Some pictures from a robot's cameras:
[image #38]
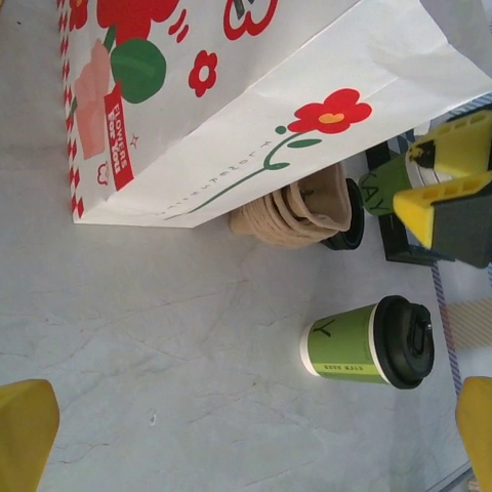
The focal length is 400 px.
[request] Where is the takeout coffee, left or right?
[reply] Right
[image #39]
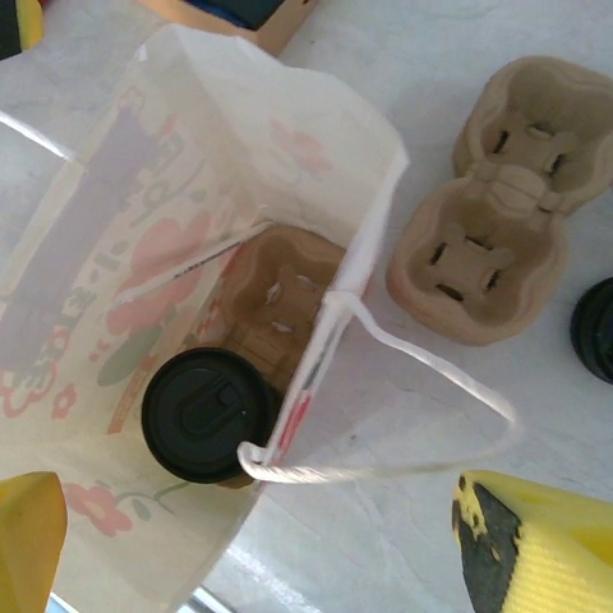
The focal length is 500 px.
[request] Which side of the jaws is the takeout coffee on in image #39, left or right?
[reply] Left
